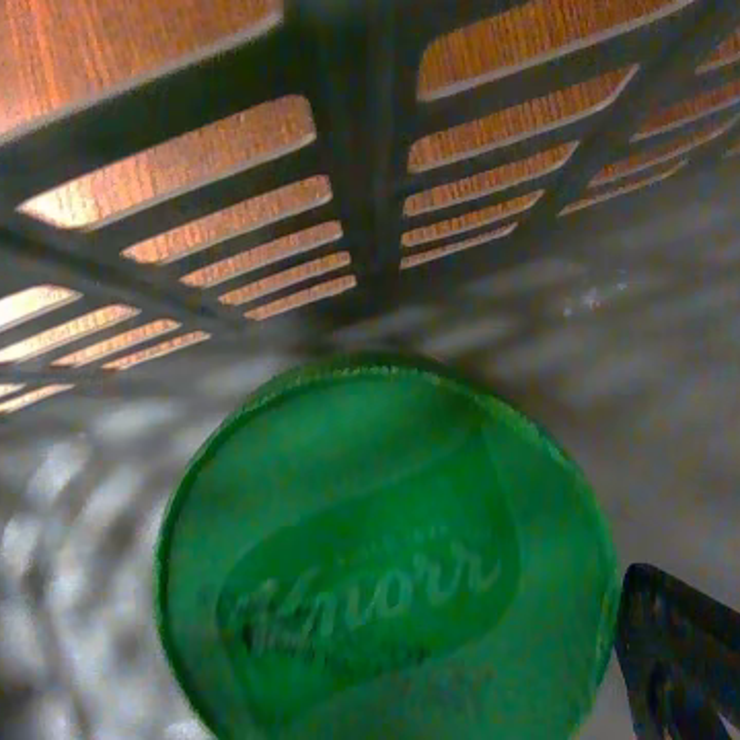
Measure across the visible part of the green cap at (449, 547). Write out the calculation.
Physical size: about 6.3 cm
Endpoints: (159, 545), (611, 549)
Size in the image = sqrt((611 - 159)^2 + (549 - 545)^2) = 452 px
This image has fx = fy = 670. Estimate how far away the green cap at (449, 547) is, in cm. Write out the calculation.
Depth = focal length * physical size / size in the image = 670 * 6.3 / 452 = 9.3 cm
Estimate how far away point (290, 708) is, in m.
0.09
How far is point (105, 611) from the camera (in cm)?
18.8
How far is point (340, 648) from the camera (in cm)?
9.4
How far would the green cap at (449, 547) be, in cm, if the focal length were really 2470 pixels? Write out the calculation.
Depth = focal length * physical size / size in the image = 2470 * 6.3 / 452 = 34.4 cm
